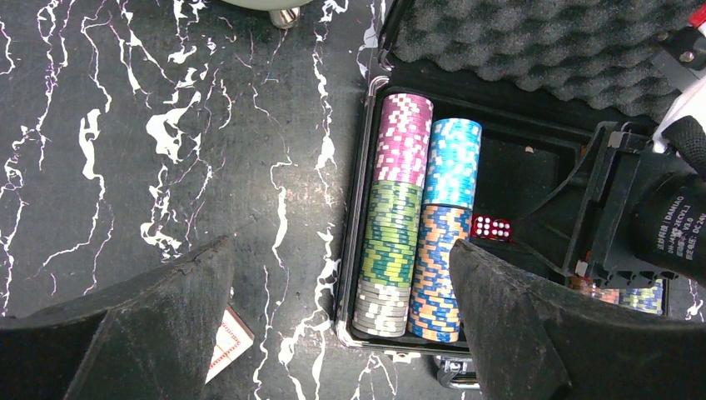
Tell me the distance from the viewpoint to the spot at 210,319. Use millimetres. 123 mm from the camera.
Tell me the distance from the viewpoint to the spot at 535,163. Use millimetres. 331 mm from the camera.
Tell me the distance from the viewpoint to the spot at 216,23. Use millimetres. 288 mm from the camera.
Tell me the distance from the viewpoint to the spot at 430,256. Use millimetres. 268 mm from the camera.
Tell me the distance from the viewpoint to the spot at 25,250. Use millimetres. 251 mm from the camera.
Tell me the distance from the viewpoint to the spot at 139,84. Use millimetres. 273 mm from the camera.
